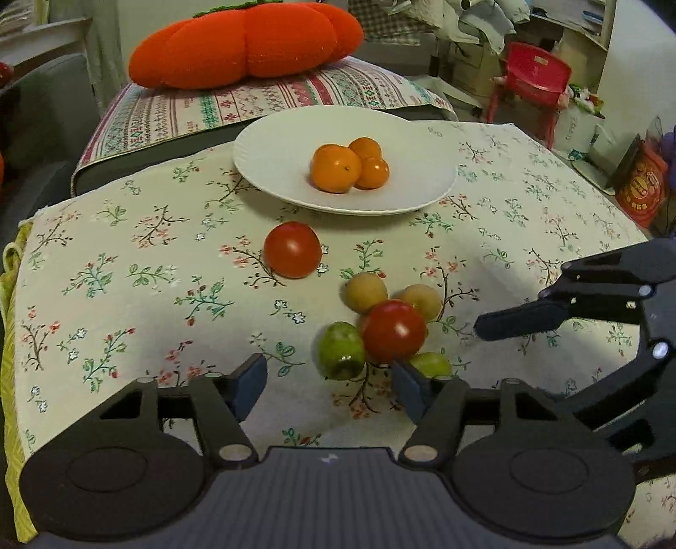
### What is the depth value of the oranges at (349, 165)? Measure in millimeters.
254

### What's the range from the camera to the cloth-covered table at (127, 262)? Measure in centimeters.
22.7

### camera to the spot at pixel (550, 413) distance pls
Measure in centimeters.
6.6

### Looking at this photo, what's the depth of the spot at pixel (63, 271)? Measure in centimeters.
20.4

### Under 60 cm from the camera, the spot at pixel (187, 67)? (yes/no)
Yes

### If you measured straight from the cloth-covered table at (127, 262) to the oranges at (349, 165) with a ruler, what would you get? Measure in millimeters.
207

